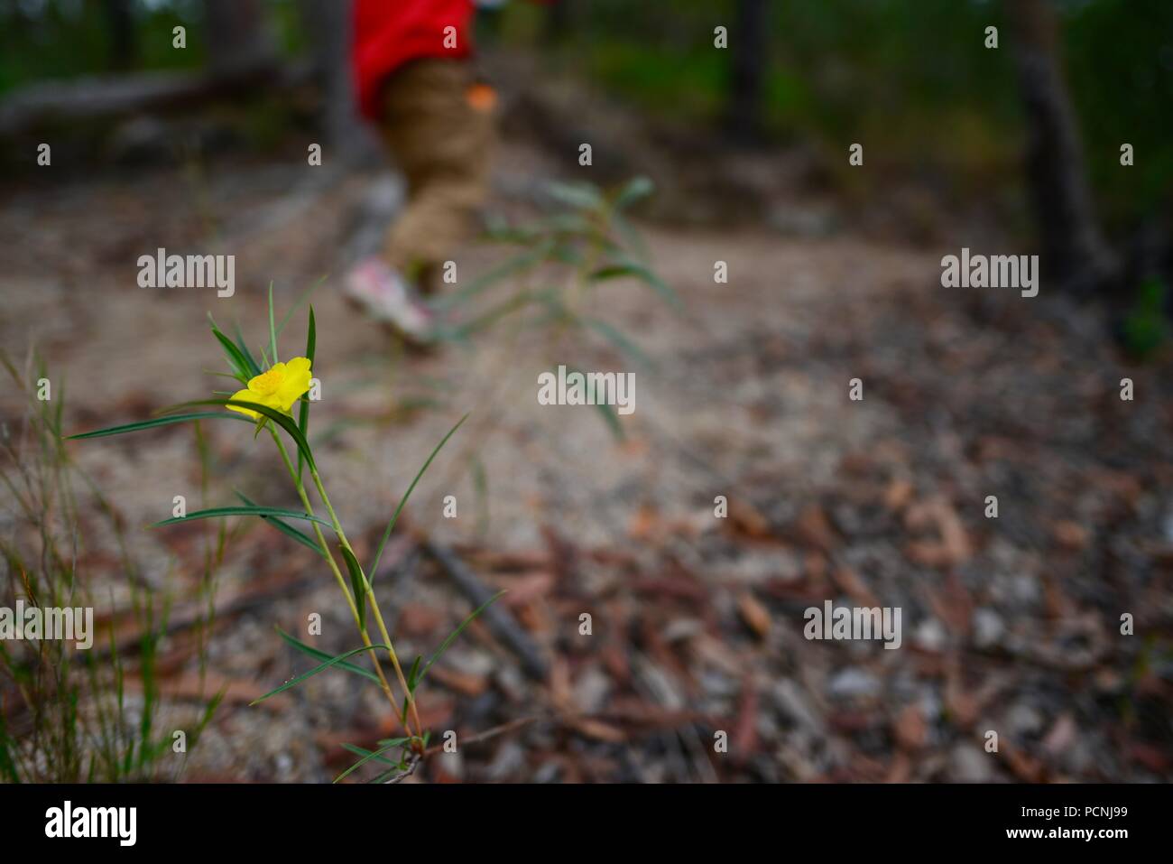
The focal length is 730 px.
(1) I'm checking: the green stem at column 339, row 578 further than 300 mm from the camera?
Solution: Yes
(2) How far is the twig at column 492, row 613 from where the picture was taken? Roughly is fine.
Solution: About 664 mm
(3) How far does the camera sit from the white sneaker at column 390, row 300? Roughly is fine.
Solution: About 992 mm
(4) If you measured from the camera, would the khaki pants or the flowering plant be closer?
Solution: The flowering plant
(5) Give me the range from the camera to the narrow green leaf at column 155, row 422. Roughly is fine.
Solution: About 331 mm
(6) Depth ordering question: the point at column 1021, row 668 in front of the point at column 1068, row 168 relative to the camera?
Solution: Yes
(7) Seen from the camera, which is farther off, the point at column 603, row 569 or the point at column 436, row 675?
Solution: The point at column 603, row 569
